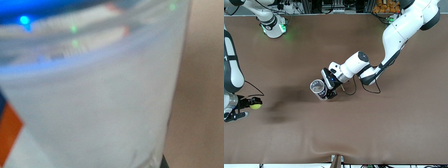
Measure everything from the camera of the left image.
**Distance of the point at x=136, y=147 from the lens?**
I'd say 7.8 centimetres.

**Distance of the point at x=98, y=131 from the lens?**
I'd say 7.2 centimetres.

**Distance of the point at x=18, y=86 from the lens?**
I'd say 8.1 centimetres.

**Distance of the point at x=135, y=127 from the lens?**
I'd say 8.1 centimetres.

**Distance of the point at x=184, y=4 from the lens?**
I'd say 34.3 centimetres.

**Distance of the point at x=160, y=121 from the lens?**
I'd say 21.4 centimetres.

